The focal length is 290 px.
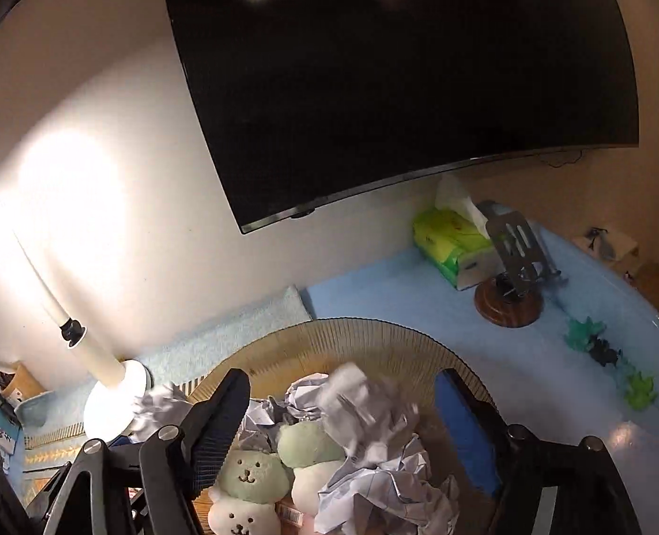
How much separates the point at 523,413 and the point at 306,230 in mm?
342

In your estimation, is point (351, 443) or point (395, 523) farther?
point (351, 443)

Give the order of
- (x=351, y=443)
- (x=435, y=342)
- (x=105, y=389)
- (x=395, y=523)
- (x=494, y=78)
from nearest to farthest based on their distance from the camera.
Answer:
(x=395, y=523) < (x=351, y=443) < (x=435, y=342) < (x=494, y=78) < (x=105, y=389)

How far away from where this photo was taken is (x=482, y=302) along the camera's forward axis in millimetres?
321

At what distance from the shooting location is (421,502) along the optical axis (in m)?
0.112

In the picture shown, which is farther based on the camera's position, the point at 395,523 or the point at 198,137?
the point at 198,137

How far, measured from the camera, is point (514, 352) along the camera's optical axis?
10.09 inches

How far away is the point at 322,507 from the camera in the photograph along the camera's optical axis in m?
0.125

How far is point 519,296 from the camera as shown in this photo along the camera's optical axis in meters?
0.304

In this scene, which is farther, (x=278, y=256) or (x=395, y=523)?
(x=278, y=256)

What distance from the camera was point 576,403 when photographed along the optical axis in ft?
0.597

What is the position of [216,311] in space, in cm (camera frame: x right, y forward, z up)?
(-17.0, 41.1, -6.3)

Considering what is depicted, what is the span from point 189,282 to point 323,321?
228mm

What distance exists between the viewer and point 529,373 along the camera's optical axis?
9.07 inches

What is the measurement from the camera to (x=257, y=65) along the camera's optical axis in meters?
0.193

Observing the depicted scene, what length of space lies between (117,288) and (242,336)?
0.681 ft

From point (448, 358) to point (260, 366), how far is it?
170 mm

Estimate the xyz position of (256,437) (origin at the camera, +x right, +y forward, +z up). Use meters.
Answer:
(-0.059, 0.193, -0.130)

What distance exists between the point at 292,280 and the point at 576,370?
1.283 ft

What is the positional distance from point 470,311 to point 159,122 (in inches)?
17.30

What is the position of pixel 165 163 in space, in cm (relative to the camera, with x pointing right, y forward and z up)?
(-19.9, 29.9, 13.0)

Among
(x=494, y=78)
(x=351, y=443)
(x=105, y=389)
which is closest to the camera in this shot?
(x=351, y=443)

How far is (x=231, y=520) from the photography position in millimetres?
129
